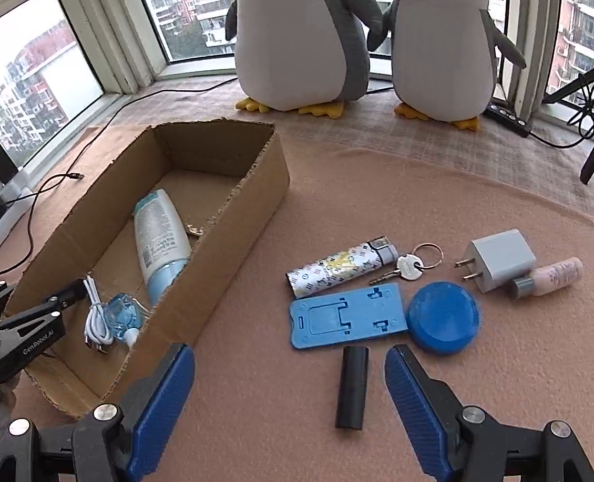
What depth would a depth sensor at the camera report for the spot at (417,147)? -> 31.9 cm
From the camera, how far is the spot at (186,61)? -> 58.0 cm
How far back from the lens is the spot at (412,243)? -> 24.4 cm
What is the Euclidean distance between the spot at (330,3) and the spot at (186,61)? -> 41.0 cm
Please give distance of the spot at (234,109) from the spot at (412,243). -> 32.2 cm
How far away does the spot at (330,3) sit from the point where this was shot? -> 28.9 cm
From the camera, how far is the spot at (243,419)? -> 18.3 cm
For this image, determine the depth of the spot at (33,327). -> 17.9 cm
